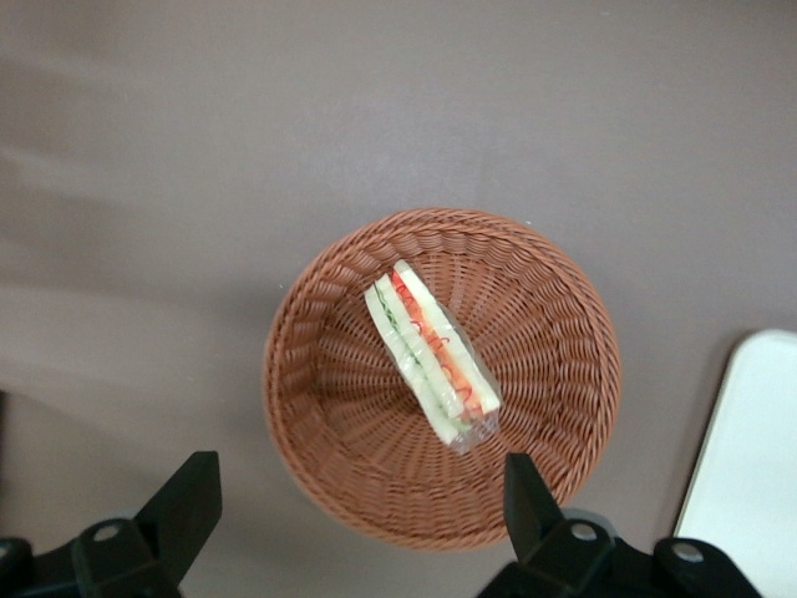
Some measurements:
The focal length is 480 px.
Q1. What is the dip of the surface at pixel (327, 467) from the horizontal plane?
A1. approx. 58 degrees

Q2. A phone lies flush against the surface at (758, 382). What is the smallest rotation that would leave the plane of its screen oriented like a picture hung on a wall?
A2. approx. 90 degrees

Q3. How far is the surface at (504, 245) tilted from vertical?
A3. approx. 27 degrees

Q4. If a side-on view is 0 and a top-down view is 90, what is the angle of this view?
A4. approx. 82 degrees

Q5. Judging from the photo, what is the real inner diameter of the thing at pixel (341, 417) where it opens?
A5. approx. 272 millimetres

